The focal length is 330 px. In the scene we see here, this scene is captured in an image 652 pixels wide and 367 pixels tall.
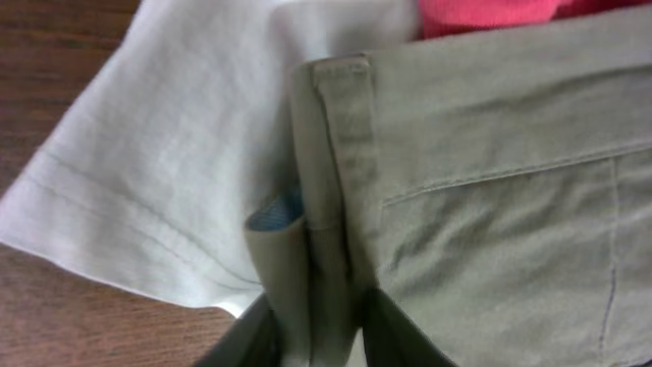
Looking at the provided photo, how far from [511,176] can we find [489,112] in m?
0.022

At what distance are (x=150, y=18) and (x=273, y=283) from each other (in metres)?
0.069

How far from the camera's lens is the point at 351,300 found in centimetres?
9.1

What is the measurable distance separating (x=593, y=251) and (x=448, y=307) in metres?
0.058

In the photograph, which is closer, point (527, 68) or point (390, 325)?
point (390, 325)

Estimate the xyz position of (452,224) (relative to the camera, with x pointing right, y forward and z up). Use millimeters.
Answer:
(39, 99, -13)

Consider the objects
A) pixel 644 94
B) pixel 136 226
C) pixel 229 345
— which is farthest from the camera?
pixel 644 94

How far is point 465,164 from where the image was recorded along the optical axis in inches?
3.80

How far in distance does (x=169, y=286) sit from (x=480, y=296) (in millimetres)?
96

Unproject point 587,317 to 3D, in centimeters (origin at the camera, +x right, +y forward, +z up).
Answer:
(10.0, 12.4, -5.1)

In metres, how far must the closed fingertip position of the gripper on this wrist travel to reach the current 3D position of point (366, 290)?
0.013

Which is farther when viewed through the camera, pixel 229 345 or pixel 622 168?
pixel 622 168

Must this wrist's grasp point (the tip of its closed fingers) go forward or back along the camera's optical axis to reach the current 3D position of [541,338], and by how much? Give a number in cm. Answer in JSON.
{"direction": "forward", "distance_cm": 2.7}

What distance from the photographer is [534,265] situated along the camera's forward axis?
111 mm

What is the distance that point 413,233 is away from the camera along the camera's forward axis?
0.096 meters

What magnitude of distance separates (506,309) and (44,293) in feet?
0.457

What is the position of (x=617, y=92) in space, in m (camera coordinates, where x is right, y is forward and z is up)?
(0.093, 0.103, 0.028)

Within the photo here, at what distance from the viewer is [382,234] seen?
94mm

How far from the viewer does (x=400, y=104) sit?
0.287 feet

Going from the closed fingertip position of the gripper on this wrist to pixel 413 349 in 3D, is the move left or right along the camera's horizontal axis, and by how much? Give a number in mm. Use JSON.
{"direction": "right", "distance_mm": 17}

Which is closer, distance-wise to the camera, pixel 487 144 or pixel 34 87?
pixel 34 87

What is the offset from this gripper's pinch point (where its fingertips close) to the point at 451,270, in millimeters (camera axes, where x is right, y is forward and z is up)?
(40, 7, 7)

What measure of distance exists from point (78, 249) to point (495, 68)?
120 millimetres

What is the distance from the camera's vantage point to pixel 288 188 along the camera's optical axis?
90 mm

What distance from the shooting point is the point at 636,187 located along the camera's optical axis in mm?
112

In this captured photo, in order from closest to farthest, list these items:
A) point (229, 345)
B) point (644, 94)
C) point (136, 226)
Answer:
point (229, 345) → point (136, 226) → point (644, 94)

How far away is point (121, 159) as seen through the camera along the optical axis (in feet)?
0.263
